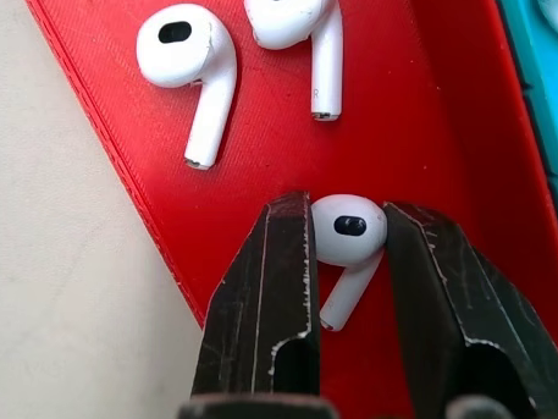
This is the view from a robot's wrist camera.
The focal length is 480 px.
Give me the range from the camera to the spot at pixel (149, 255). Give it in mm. Around 110 millimeters.
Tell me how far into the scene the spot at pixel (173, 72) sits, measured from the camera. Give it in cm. It's roughly 8.8 centimeters from the lens.
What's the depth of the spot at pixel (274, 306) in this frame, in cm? That's 6.5 centimeters.
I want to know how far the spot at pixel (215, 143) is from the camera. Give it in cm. 9.7 centimeters or so.
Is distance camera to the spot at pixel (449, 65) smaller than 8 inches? Yes
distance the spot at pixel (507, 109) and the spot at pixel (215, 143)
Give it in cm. Straight line: 5.5 centimeters.
